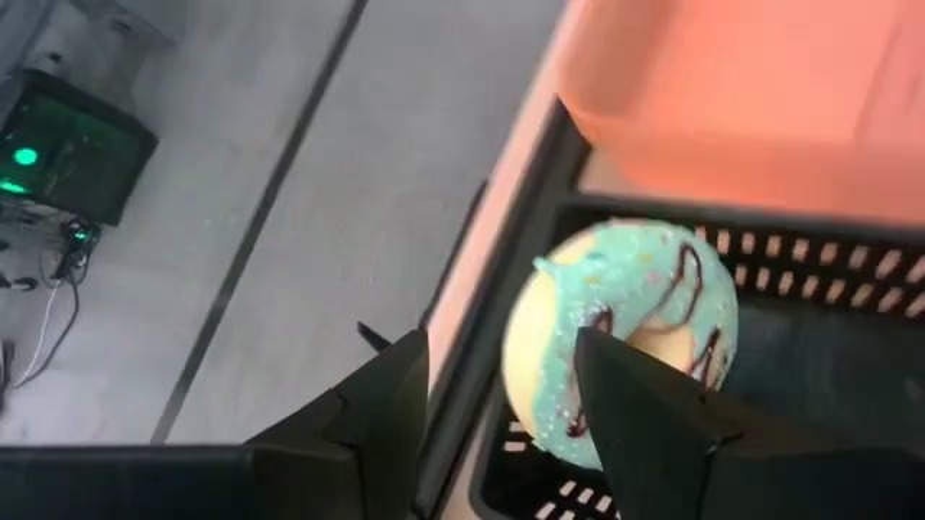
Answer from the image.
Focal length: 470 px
Does the right side of the frame lie nearer to the donut than the left side does?
A: yes B: no
-> A
Which side of the frame, left or right, holds the donut?
A: right B: left
-> A
